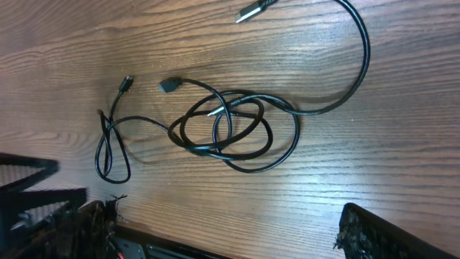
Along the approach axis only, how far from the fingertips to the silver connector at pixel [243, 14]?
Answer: roughly 7.2 in
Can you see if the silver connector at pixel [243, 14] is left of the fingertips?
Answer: no
